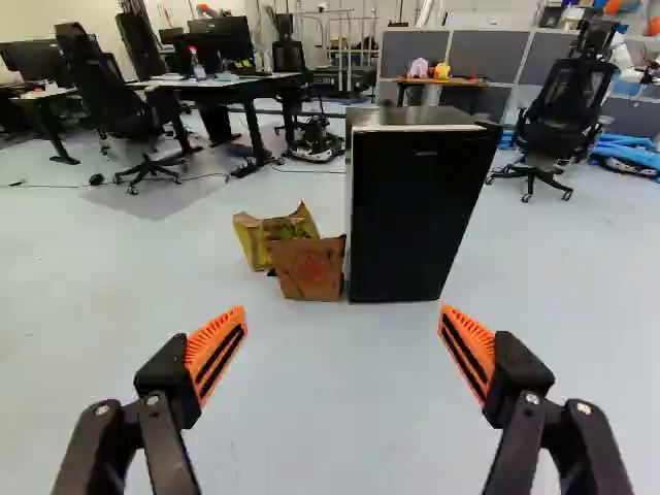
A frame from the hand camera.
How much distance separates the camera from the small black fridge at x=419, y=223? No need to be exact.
The small black fridge at x=419, y=223 sits about 94cm away.
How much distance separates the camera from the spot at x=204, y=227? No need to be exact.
The spot at x=204, y=227 sits about 176cm away.
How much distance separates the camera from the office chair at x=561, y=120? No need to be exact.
The office chair at x=561, y=120 sits about 178cm away.
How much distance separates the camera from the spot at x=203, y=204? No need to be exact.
The spot at x=203, y=204 sits about 203cm away.
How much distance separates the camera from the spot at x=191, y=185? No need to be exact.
The spot at x=191, y=185 sits about 234cm away.
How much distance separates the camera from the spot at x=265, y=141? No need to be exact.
The spot at x=265, y=141 sits about 333cm away.
